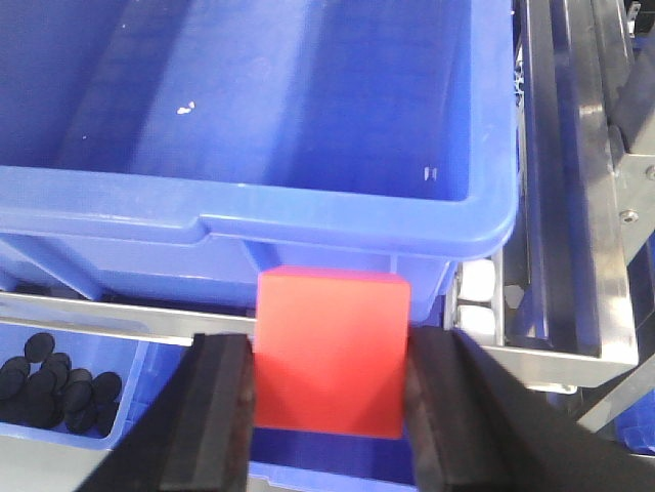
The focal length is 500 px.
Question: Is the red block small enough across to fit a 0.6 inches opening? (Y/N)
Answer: N

